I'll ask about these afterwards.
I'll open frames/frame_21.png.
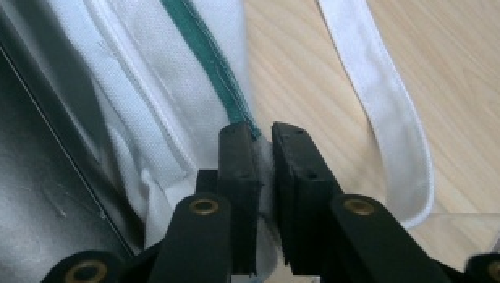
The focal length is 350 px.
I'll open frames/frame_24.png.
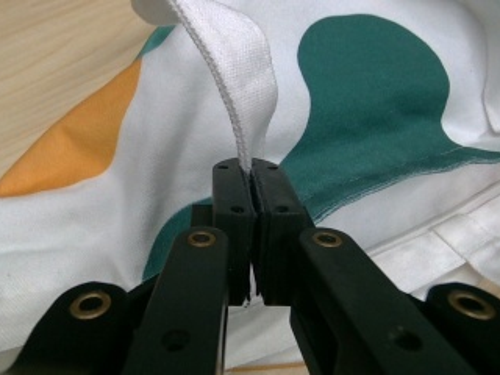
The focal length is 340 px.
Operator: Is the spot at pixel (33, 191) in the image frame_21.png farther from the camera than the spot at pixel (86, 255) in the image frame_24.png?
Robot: no
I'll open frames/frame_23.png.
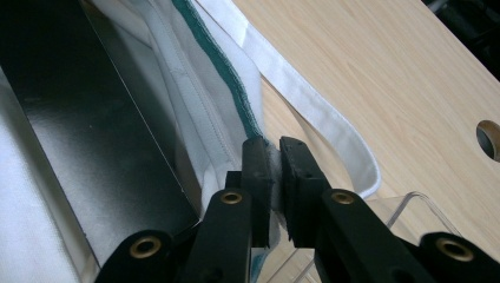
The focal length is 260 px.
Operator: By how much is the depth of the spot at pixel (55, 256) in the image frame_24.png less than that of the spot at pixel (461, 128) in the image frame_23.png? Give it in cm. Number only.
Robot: 11.0
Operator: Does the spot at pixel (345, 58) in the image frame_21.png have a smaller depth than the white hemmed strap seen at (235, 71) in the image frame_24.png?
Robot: no
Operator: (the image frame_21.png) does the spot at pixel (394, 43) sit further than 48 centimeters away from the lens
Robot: no
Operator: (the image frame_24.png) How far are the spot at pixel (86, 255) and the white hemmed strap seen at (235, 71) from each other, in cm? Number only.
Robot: 13.1
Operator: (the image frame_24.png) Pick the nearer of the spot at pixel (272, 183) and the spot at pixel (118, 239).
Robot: spot at pixel (272, 183)
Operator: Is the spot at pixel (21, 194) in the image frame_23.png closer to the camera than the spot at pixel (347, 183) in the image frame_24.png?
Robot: yes
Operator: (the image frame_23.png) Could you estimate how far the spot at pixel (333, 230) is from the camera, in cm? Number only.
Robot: 6.4
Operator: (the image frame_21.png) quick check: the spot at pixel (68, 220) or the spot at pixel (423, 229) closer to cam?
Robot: spot at pixel (68, 220)
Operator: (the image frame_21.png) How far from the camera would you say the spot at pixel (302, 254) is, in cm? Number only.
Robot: 8.0
